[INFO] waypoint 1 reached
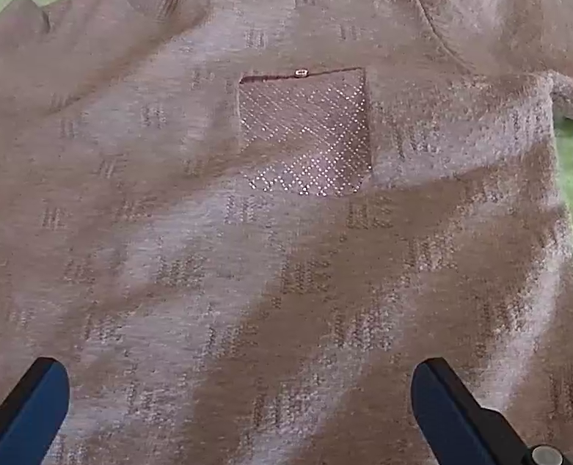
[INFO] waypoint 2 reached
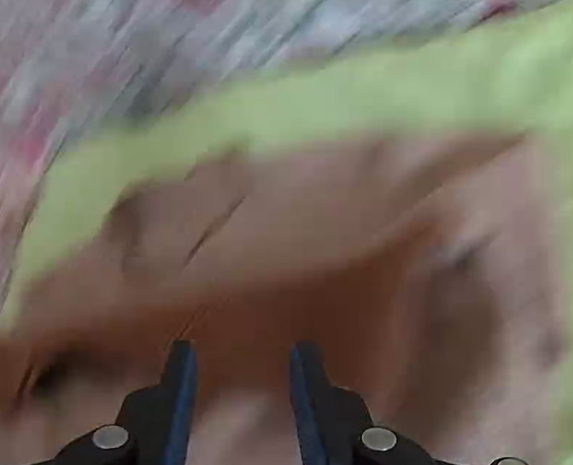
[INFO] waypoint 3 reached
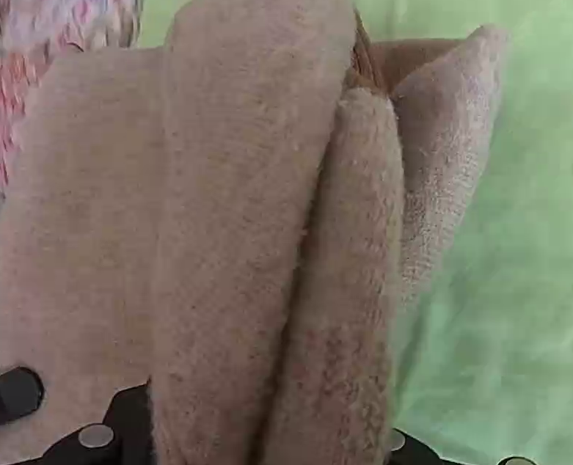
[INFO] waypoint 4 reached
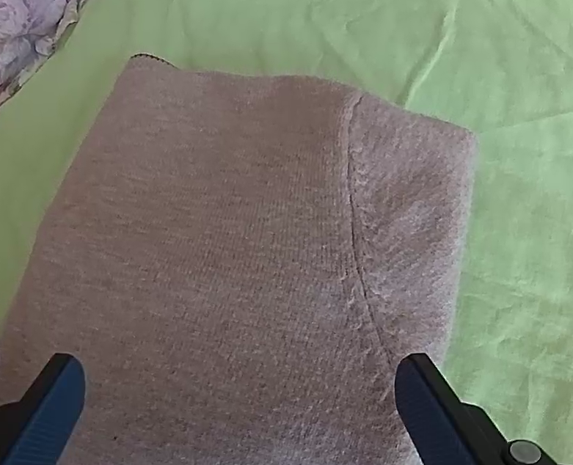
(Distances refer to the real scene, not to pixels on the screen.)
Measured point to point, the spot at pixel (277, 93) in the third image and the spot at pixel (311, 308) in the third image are 4.0 centimeters apart.
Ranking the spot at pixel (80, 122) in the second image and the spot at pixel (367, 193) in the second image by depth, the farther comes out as the spot at pixel (80, 122) in the second image.
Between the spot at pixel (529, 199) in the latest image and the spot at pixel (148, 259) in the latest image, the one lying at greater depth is the spot at pixel (529, 199) in the latest image.
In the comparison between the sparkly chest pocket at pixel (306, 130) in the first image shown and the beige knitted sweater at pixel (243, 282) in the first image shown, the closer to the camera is the beige knitted sweater.
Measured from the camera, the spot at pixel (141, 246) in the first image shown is 24.0 centimeters away.
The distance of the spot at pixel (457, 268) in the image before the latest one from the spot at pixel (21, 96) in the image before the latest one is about 58.0 centimeters.
